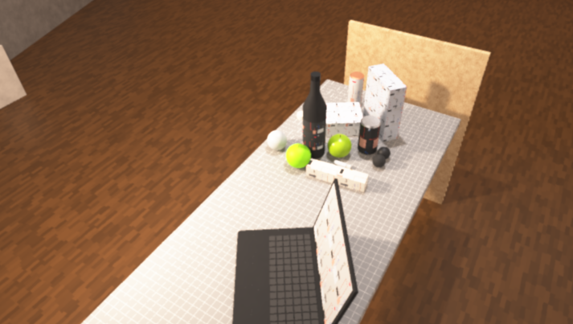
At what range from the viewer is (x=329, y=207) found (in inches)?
42.68

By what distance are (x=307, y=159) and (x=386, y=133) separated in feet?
1.01

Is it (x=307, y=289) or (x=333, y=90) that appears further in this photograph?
(x=333, y=90)

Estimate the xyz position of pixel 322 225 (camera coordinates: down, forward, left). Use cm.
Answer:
(16.4, 111.4, -9.4)

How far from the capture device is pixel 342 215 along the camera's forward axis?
989mm

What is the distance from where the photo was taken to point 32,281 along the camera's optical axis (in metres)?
1.87

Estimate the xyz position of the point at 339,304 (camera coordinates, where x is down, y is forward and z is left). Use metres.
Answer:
(0.300, 0.913, -0.112)

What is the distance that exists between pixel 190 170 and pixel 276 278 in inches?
54.78

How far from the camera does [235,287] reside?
1.07 m

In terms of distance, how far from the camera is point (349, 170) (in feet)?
4.36

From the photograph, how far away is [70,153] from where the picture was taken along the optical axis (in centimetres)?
249.3

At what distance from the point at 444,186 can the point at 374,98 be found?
82.6 cm

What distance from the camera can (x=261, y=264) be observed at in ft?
3.66

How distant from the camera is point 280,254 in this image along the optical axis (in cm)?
113.6

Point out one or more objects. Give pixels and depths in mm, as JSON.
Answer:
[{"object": "ball", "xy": [276, 140], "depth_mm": 1418}, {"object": "laptop", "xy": [294, 279], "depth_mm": 1080}, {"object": "box", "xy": [385, 100], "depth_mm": 1390}, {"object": "bottle", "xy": [314, 118], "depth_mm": 1315}]

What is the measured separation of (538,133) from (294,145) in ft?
6.17

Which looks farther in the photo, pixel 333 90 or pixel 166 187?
pixel 166 187

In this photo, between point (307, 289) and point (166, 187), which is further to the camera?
point (166, 187)
